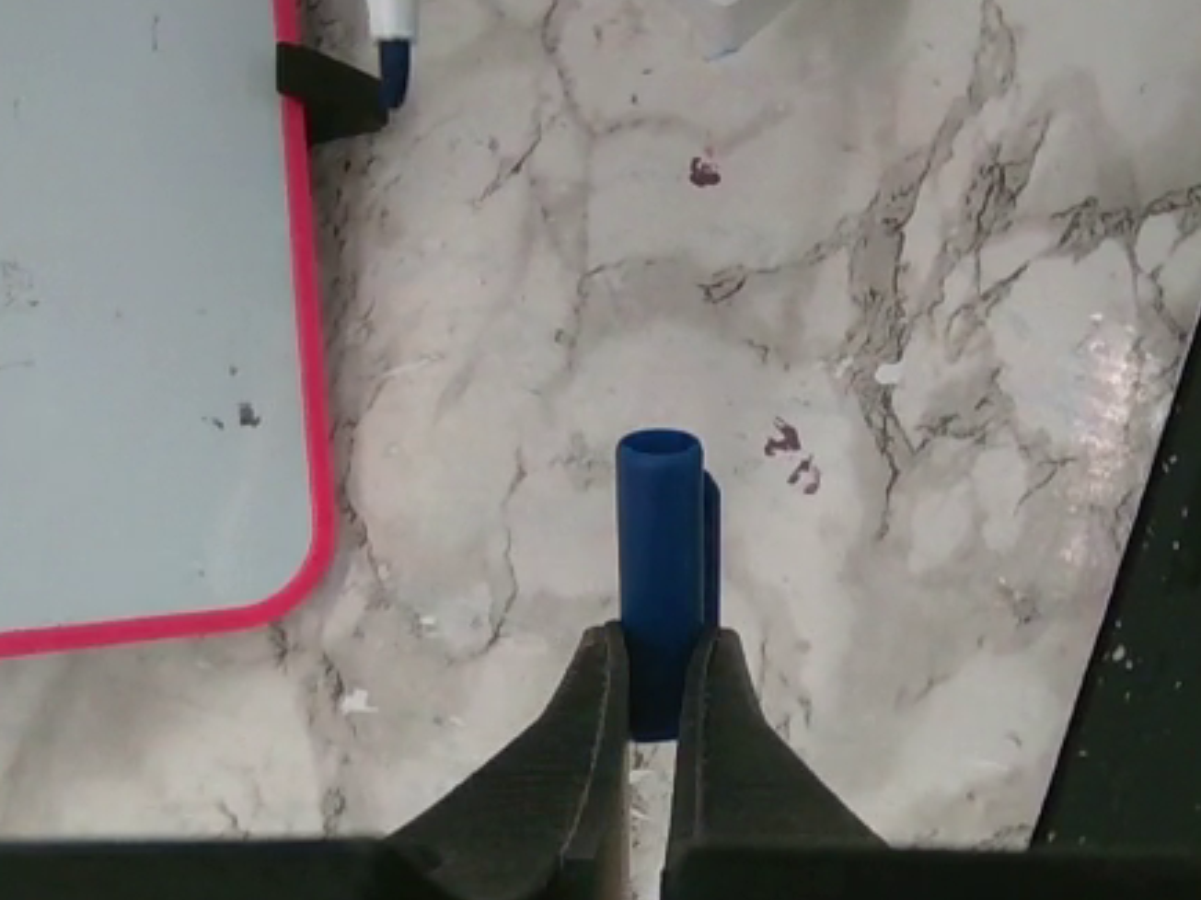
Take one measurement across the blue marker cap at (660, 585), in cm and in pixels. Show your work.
Physical span ≈ 1.3 cm
Edge pixels: (619, 585), (719, 585)
Apparent span = 719 - 619 = 100 px
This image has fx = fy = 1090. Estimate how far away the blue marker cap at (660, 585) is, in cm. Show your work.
Distance from the camera = focal length * physical span / apparent span = 1090 * 1.3 / 100 = 14.2 cm
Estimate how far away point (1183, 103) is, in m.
0.295
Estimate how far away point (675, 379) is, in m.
0.292
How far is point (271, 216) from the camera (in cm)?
27.6
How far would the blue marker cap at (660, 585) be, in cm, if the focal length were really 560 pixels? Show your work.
Distance from the camera = focal length * physical span / apparent span = 560 * 1.3 / 100 = 7.3 cm
